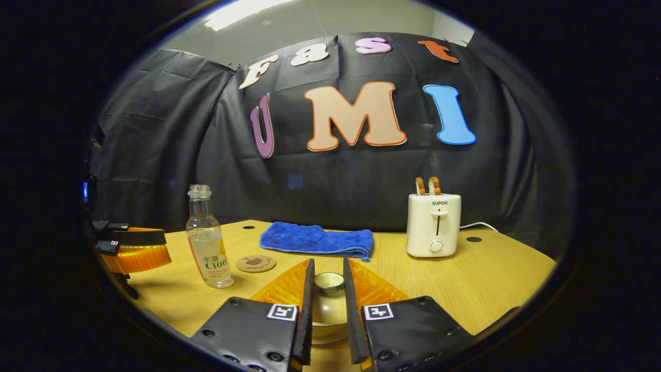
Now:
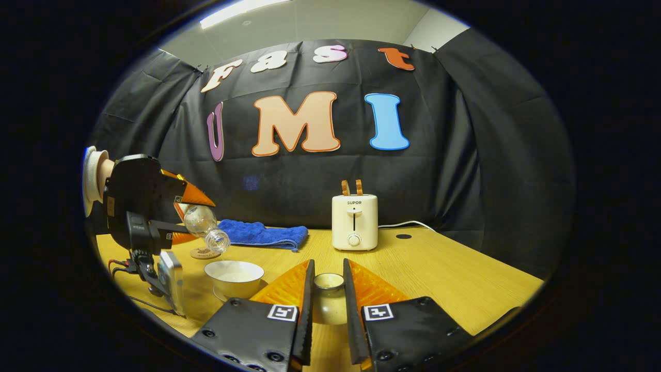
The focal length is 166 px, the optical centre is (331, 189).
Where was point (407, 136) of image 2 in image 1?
[472, 129]
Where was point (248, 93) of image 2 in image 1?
[294, 85]
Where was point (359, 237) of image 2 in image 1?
[441, 243]
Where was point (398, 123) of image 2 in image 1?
[462, 116]
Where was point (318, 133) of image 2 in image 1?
[381, 125]
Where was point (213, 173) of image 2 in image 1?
[261, 171]
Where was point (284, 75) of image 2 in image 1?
[330, 66]
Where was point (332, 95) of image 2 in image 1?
[390, 85]
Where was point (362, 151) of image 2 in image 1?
[429, 146]
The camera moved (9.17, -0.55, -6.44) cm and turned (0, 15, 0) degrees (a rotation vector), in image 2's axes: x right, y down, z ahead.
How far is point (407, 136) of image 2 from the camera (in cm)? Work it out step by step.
Same point in image 1: (472, 129)
Lens distortion: too large to triangulate
Depth by eye ≈ 61.3 cm
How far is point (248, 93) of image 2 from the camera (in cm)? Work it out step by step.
Same point in image 1: (294, 85)
Lens distortion: too large to triangulate
Depth by eye ≈ 65.7 cm
